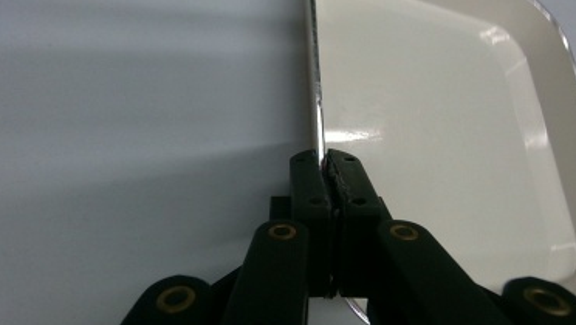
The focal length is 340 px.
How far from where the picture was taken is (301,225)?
0.246 ft

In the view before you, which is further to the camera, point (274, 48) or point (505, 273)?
point (505, 273)

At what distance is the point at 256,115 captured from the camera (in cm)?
12.5

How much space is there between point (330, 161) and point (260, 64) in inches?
1.98

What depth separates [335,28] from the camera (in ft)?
0.538

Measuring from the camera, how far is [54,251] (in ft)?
0.306

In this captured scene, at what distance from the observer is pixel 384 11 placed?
0.178 m

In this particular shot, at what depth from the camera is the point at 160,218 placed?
4.12 inches

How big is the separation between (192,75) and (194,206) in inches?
1.84

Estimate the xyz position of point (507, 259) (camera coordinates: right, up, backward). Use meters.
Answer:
(0.111, -0.049, -0.168)

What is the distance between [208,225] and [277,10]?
0.092 metres

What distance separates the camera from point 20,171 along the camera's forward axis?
0.095 metres

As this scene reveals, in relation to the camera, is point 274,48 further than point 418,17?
No

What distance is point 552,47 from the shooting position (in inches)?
7.63

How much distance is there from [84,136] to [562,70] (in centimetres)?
24.3

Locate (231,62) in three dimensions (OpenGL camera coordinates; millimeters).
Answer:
(-21, 38, -126)

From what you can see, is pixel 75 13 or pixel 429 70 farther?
pixel 429 70

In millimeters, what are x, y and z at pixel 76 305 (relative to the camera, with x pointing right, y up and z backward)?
(-57, -39, -92)

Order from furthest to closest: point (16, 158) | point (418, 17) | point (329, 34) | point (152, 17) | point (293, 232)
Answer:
1. point (418, 17)
2. point (329, 34)
3. point (152, 17)
4. point (16, 158)
5. point (293, 232)

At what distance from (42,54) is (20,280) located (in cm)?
6.7

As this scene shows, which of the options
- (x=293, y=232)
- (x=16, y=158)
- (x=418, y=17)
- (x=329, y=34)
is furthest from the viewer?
(x=418, y=17)

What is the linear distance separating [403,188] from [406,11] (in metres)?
0.099

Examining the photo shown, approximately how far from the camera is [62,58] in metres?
0.106
